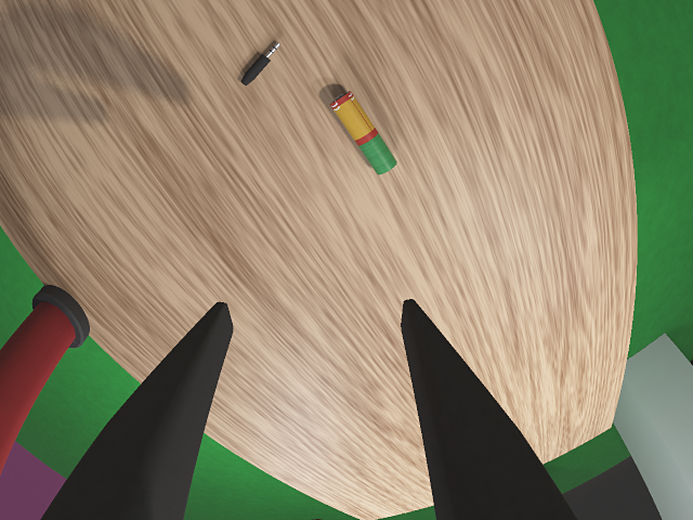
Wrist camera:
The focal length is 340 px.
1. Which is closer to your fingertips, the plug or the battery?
The battery
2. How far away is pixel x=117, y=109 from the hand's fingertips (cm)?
25.6 centimeters
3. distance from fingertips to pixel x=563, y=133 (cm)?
27.6 centimeters
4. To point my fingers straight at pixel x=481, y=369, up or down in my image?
Down
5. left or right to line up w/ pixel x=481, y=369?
Right
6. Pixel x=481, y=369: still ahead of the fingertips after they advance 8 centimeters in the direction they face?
Yes
